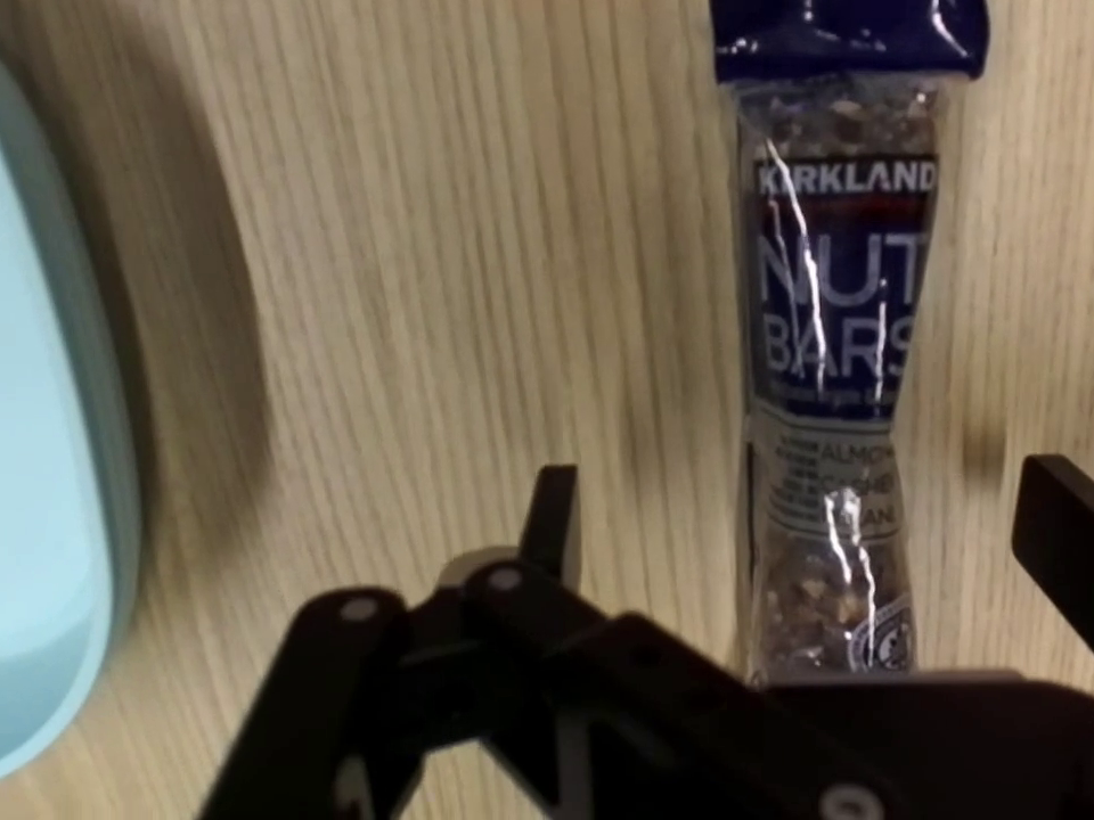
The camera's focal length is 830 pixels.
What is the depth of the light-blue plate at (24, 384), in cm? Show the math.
True size ≈ 13.4 cm
Edges: (24, 97), (24, 764)
Size in pixels = 764 - 97 = 667 px
Depth = focal length · true size / size in pixels = 830 · 13.4 / 667 = 16.7 cm
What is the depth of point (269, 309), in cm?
17.2
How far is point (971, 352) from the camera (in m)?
0.169
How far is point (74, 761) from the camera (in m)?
0.210
